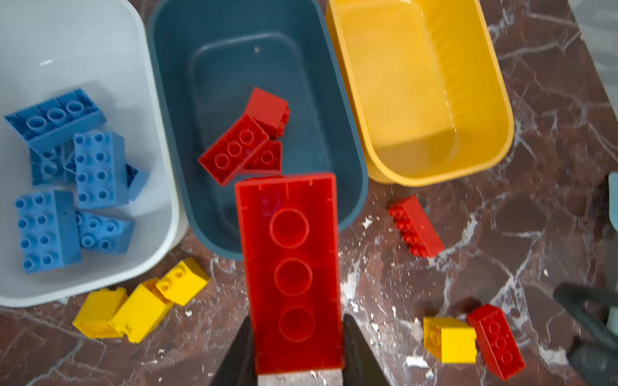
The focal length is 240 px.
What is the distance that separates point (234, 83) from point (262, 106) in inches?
2.36

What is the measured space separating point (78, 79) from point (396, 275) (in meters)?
0.41

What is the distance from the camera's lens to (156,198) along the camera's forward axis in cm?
25.0

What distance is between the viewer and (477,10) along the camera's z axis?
0.26 metres

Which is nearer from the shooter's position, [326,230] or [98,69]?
[326,230]

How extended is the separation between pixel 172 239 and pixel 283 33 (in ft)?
0.81

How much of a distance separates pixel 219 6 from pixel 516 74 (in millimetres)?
395

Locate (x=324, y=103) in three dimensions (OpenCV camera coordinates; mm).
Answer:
(17, -94, 268)

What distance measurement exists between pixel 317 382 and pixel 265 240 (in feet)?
0.84

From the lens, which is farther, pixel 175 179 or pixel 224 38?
pixel 224 38

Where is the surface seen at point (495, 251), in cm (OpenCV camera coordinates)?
(23.4, 6.9, 31.0)

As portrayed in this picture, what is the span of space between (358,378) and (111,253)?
257 millimetres

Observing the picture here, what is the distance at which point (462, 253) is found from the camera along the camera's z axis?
30.3 cm

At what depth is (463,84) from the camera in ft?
0.96

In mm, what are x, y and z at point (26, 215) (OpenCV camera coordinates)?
(-243, 18, 195)

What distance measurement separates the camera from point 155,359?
9.36 inches

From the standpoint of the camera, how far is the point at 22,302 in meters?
0.17

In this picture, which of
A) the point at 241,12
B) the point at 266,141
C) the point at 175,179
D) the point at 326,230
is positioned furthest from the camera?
the point at 241,12

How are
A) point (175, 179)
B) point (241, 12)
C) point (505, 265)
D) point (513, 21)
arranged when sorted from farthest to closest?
point (513, 21) > point (505, 265) > point (241, 12) > point (175, 179)

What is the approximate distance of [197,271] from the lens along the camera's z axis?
0.24m

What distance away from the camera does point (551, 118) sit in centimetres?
34.6

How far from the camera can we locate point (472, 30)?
0.27 metres

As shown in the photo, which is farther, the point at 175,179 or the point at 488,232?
the point at 488,232
